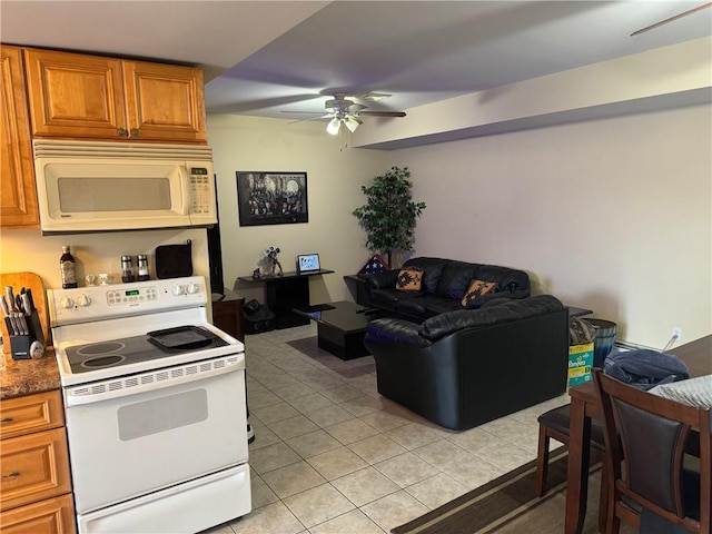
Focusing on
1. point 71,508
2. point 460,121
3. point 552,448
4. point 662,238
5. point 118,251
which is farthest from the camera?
point 460,121

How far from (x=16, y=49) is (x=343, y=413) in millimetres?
2967

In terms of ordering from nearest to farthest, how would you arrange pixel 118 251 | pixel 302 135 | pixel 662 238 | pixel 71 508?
pixel 71 508 → pixel 118 251 → pixel 662 238 → pixel 302 135

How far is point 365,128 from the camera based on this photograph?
6625 mm

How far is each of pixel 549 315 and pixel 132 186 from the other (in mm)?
2888

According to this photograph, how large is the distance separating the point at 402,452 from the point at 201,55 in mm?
2599

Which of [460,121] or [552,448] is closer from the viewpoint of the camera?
[552,448]

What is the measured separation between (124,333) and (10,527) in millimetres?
931

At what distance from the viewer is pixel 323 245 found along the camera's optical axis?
22.4ft

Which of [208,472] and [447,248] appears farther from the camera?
[447,248]

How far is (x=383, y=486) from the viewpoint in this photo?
2.76 m

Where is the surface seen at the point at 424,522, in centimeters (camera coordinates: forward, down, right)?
(245, 129, 35)

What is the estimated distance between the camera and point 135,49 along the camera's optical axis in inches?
91.3

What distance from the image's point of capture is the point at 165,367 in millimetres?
2121

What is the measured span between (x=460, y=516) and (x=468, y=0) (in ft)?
8.96

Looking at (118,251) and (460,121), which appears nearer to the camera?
(118,251)

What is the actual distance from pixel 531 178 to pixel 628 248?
1.30 metres

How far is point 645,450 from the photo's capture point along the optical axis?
174 cm

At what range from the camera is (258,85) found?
437 centimetres

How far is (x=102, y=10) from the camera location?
1872 mm

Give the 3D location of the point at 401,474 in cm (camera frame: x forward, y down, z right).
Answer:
(288, 123, 27)

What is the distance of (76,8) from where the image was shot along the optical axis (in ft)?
6.05

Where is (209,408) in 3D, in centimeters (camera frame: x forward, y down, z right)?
(227, 67, -69)
